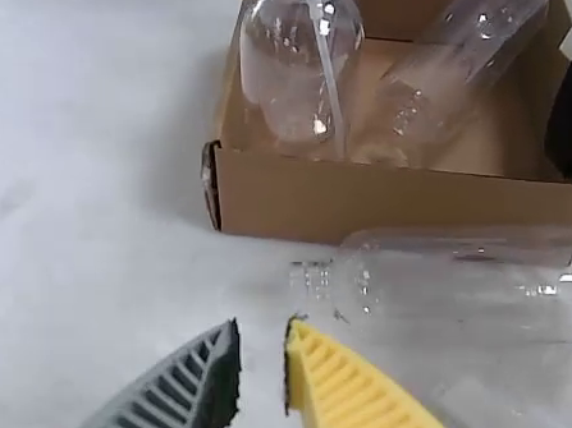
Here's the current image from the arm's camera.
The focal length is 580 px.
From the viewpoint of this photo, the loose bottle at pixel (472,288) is 0.247 metres away.
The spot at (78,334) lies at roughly 0.246 metres from the camera.
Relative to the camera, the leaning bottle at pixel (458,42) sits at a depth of 0.323 metres.
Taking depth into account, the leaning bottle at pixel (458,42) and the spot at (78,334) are 0.247 metres apart.
